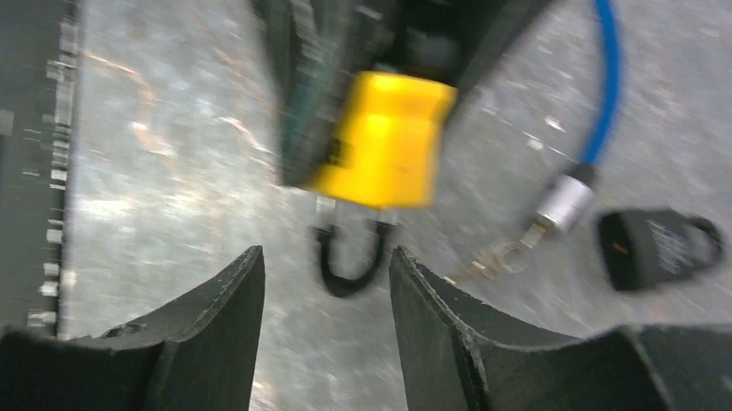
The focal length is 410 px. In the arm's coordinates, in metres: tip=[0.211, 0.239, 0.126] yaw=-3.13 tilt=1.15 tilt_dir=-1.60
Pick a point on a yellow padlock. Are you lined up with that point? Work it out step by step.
Yellow padlock: at (376, 174)
Spot straight below the gripper: (327, 253)
Error right in the picture ≈ 0.008 m
Error up in the picture ≈ 0.012 m
Picture right, in the arm's axes = (cos(yaw), sin(yaw)) = (cos(-3.13), sin(-3.13)) = (-1.000, -0.012)
Picture up, in the arm's axes = (-sin(yaw), cos(yaw)) = (0.012, -1.000)
Move = error right · picture right + error up · picture up = 0.008 · (-1.000, -0.012) + 0.012 · (0.012, -1.000) = (-0.008, -0.012) m
New position = tip + move = (0.211, 0.239) + (-0.008, -0.012) = (0.203, 0.227) m
Distance to move = √((-0.008)² + (-0.012)²) = 0.014 m
Lined up (within 0.02 m)? 0.014 < 0.02, so yes
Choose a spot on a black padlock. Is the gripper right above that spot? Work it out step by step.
Black padlock: at (648, 244)
Spot straight below the gripper: (327, 253)
Error right in the picture ≈ 0.215 m
Error up in the picture ≈ 0.022 m
Picture right, in the arm's axes = (cos(yaw), sin(yaw)) = (cos(-3.13), sin(-3.13)) = (-1.000, -0.012)
Picture up, in the arm's axes = (-sin(yaw), cos(yaw)) = (0.012, -1.000)
Move = error right · picture right + error up · picture up = 0.215 · (-1.000, -0.012) + 0.022 · (0.012, -1.000) = (-0.215, -0.025) m
New position = tip + move = (0.211, 0.239) + (-0.215, -0.025) = (-0.004, 0.214) m
Distance to move = √((-0.215)² + (-0.025)²) = 0.216 m
Lined up (within 0.02 m)? 0.216 ≥ 0.02, so no
